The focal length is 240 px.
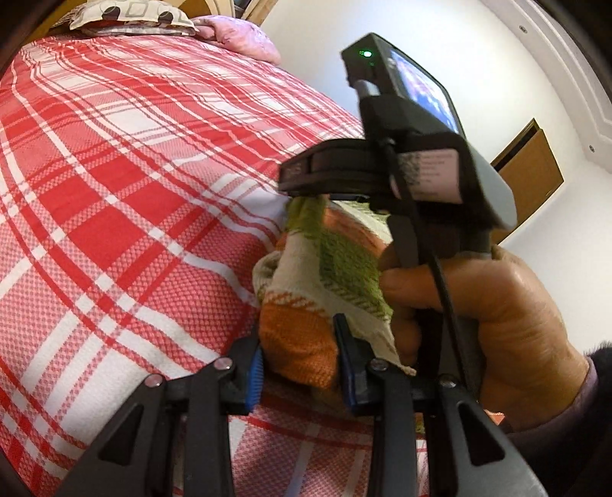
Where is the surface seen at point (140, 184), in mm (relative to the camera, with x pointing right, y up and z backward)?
(-99, 48, -115)

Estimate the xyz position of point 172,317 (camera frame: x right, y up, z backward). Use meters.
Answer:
(-0.053, -0.024, -0.086)

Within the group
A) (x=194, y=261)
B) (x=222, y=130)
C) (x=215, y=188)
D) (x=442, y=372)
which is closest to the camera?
(x=442, y=372)

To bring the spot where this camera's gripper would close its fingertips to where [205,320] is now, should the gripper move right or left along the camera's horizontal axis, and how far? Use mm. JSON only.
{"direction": "left", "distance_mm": 41}

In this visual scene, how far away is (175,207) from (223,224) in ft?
0.10

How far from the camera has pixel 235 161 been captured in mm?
194

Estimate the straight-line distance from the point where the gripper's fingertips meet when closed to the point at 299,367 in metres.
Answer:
0.05

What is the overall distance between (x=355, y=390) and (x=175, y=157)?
18.7 cm

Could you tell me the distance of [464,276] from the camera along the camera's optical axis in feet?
0.24

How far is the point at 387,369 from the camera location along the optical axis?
7.2 centimetres

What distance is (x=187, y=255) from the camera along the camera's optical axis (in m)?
0.11

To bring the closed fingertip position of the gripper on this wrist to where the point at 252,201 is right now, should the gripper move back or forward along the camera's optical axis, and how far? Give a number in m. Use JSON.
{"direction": "forward", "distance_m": 0.036}

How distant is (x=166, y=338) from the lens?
0.261 ft

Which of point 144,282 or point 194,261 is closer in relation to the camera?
point 144,282

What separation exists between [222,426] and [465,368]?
3.38 inches

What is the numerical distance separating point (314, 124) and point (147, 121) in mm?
372

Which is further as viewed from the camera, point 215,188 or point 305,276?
point 215,188

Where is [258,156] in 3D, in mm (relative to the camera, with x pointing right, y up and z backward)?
(-43, 108, -223)

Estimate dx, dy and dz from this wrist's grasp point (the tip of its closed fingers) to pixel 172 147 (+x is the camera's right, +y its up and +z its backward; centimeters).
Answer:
(-10.4, 12.8, -2.5)

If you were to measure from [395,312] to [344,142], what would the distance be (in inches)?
3.30

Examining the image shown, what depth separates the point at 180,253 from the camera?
10.7cm

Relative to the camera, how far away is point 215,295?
10.5 centimetres

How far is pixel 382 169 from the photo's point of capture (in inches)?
3.17

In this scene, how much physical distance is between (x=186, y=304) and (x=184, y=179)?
3.73 inches

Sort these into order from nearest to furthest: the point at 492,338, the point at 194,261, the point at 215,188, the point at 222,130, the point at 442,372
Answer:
the point at 492,338
the point at 442,372
the point at 194,261
the point at 215,188
the point at 222,130

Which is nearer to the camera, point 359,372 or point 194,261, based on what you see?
point 359,372

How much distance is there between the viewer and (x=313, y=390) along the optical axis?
0.10 meters
